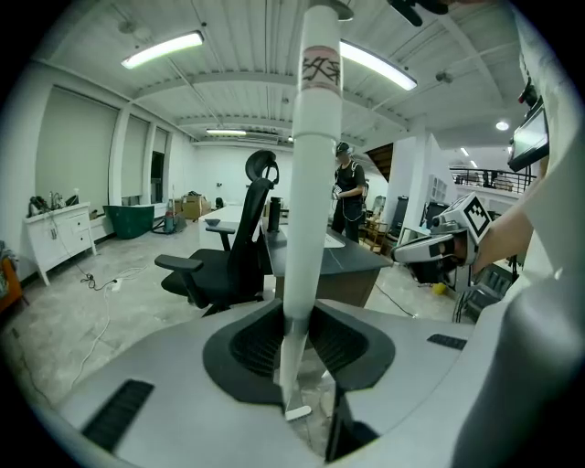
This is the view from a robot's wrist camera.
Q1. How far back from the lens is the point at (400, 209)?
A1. about 2.6 metres

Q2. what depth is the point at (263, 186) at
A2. about 0.6 metres

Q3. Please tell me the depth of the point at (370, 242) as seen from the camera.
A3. about 2.8 metres

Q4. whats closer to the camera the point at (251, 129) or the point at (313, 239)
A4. the point at (313, 239)

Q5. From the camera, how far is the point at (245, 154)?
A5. about 4.5 metres

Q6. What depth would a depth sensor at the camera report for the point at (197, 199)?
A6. about 3.3 metres

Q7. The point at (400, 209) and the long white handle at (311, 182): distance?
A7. about 3.5 metres

